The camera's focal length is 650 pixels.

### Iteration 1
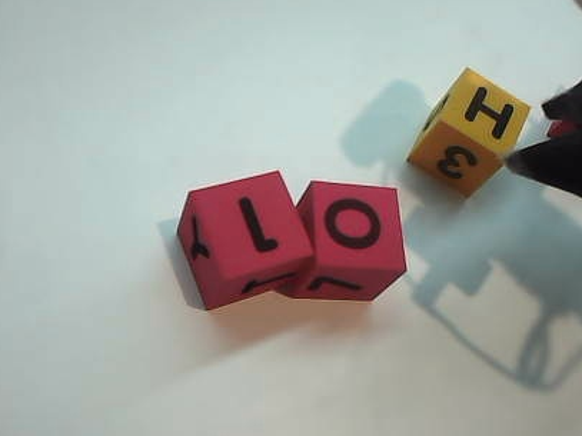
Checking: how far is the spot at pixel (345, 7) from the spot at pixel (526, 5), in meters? 0.166
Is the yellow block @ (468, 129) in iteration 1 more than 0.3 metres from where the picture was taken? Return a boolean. True

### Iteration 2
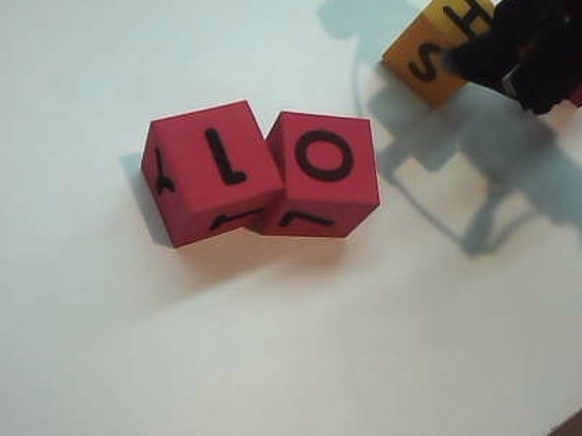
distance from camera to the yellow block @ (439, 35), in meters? 0.387
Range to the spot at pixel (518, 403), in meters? 0.368

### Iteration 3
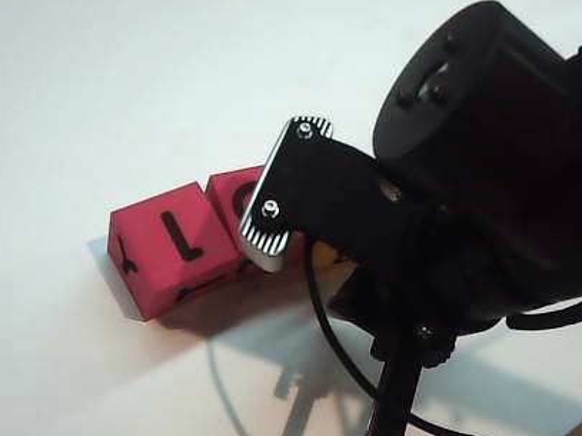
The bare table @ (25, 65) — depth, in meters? 0.426
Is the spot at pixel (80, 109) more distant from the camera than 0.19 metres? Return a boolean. True

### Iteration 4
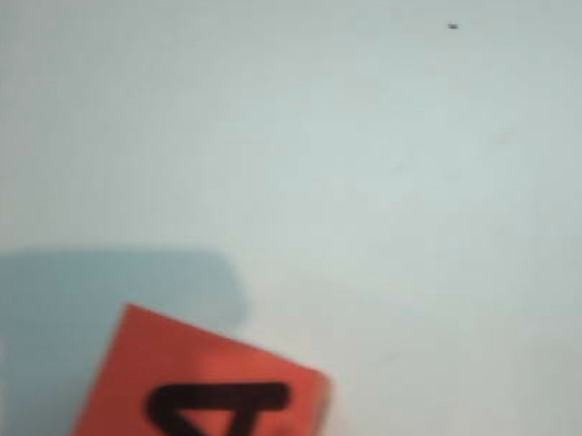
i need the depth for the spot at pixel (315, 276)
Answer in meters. 0.200
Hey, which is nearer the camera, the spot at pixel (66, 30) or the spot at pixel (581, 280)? spot at pixel (581, 280)
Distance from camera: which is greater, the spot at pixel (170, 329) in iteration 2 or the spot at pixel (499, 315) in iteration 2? spot at pixel (499, 315) in iteration 2

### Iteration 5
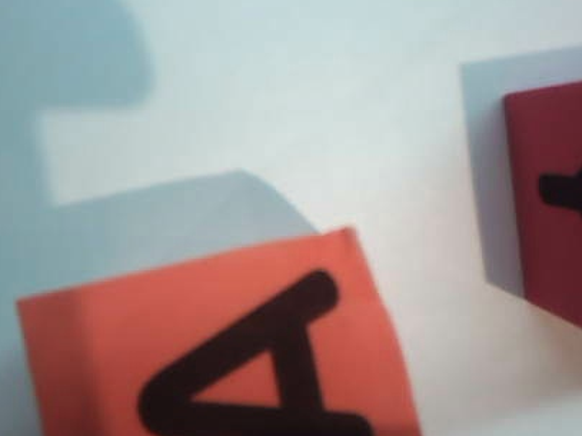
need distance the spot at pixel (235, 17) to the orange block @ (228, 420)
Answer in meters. 0.087
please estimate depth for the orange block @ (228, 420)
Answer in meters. 0.087
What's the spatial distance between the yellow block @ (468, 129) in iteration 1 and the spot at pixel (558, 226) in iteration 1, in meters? 0.110
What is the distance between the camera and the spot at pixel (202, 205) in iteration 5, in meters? 0.142
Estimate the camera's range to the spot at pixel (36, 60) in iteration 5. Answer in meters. 0.136
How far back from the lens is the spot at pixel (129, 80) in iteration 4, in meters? 0.224
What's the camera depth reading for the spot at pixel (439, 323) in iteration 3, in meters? 0.284
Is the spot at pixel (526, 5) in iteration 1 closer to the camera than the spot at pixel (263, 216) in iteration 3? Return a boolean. False
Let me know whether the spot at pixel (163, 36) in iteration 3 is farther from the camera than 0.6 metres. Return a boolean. False
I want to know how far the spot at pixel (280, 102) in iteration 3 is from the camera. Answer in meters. 0.467
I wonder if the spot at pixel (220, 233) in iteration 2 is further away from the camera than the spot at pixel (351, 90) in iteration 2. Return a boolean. False
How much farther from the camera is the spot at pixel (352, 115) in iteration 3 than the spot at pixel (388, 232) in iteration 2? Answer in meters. 0.093
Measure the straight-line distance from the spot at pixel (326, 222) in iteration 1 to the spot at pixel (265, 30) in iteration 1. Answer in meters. 0.174
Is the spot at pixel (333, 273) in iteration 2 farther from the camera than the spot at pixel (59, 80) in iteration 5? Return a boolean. True
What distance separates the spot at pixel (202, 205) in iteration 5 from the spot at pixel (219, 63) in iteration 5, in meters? 0.030
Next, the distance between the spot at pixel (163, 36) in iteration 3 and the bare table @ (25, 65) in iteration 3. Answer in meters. 0.094
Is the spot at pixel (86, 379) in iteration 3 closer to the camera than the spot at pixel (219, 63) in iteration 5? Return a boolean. False
